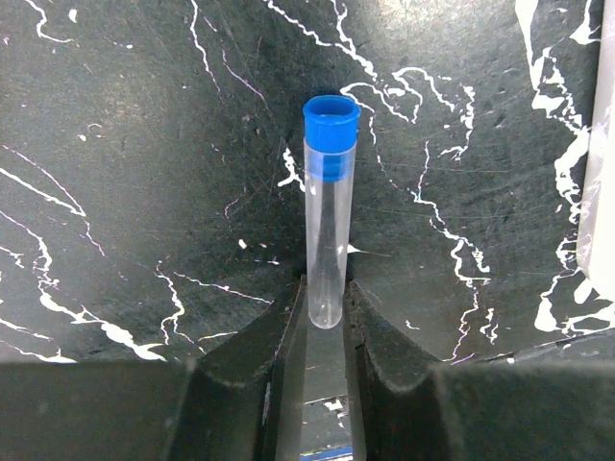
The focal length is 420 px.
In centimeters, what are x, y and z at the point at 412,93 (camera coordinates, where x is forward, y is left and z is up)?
(10.1, -2.6, 3.4)

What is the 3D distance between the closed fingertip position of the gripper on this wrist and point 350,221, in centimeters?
3.3

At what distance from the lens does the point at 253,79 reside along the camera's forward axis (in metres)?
0.098

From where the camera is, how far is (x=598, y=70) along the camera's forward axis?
9.8 centimetres

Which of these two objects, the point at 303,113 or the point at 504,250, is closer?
the point at 303,113

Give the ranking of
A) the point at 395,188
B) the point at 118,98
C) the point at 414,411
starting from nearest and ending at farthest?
the point at 414,411, the point at 118,98, the point at 395,188

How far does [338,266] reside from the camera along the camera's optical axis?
5.31 inches

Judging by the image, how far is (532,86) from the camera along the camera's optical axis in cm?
10.1

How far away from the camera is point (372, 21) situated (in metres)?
0.090

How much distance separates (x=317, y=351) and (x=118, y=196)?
10.2 centimetres

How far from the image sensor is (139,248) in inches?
5.27

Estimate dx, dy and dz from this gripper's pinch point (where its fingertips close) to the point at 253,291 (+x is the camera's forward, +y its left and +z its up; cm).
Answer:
(0.1, 2.5, -0.3)

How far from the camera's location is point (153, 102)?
10.1cm

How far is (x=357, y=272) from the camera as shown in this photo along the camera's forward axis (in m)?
0.145

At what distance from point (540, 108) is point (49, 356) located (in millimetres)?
198

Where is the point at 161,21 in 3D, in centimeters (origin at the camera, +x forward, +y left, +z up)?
(8.9, 3.1, 4.4)

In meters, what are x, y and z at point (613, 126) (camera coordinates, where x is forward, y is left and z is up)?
(0.100, -0.077, 0.026)

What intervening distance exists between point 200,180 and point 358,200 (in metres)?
0.046

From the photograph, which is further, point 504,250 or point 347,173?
point 504,250

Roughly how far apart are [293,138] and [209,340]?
0.098 meters

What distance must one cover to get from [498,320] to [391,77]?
118mm

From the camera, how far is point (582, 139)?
0.365ft

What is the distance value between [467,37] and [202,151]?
0.231 feet

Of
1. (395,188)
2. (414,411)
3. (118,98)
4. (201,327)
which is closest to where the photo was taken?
(414,411)

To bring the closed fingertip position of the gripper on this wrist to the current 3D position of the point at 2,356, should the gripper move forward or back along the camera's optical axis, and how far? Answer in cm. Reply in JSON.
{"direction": "forward", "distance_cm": 2.2}

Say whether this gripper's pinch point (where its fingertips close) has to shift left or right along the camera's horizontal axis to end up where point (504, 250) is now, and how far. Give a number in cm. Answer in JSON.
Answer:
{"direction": "right", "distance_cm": 6.2}
